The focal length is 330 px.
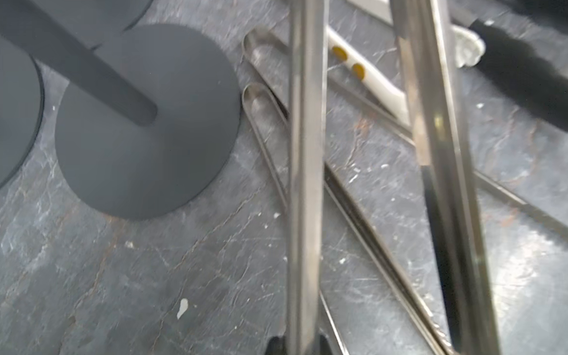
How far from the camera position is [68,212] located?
23.8 cm

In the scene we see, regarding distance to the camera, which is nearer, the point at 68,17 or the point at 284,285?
the point at 284,285

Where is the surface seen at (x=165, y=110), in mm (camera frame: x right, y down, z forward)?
(-85, -45, 238)

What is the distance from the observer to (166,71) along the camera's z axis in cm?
24.5

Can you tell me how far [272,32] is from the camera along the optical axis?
0.24 m

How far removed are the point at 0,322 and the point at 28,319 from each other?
0.79 inches

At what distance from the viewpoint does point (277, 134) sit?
0.739ft

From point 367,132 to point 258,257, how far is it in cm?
10.5

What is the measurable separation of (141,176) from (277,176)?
0.10m

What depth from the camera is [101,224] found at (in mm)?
232

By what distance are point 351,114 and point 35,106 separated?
0.24 meters

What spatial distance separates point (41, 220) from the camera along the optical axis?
0.24 metres

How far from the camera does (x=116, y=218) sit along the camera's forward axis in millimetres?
231

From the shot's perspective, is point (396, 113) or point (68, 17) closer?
point (396, 113)

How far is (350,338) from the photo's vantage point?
0.19m

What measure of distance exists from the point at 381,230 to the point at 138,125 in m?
0.18

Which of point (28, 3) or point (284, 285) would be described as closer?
point (28, 3)

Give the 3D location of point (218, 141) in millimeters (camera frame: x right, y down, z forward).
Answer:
(-45, -24, 228)

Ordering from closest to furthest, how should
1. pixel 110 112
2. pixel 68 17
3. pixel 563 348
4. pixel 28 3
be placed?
pixel 28 3, pixel 563 348, pixel 110 112, pixel 68 17

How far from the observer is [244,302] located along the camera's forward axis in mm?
207

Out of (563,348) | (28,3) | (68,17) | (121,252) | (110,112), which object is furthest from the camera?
(68,17)

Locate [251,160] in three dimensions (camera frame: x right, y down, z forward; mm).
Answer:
(-22, -11, 224)

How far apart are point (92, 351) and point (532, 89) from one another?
1.010 feet
